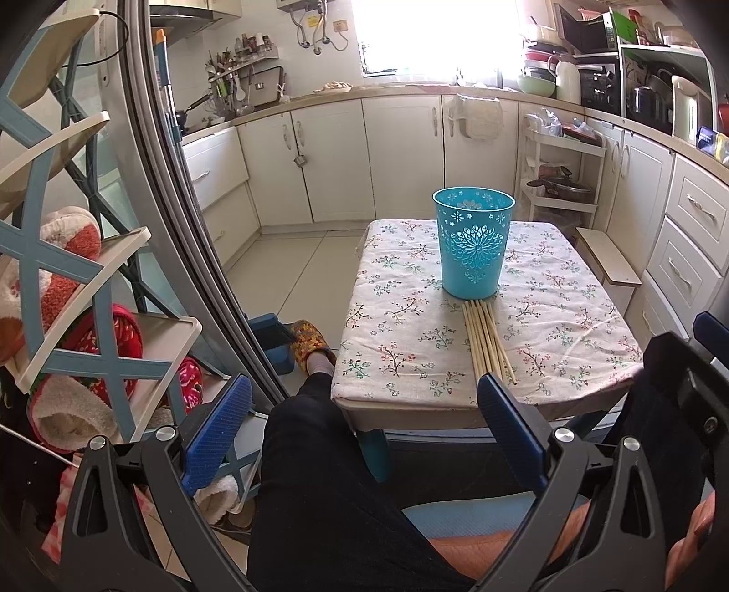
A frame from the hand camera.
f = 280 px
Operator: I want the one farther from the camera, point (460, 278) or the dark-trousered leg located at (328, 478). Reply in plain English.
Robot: Ranking point (460, 278) and the dark-trousered leg located at (328, 478) by depth, the farther comes out as point (460, 278).
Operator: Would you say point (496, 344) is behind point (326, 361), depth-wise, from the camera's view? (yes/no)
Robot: no
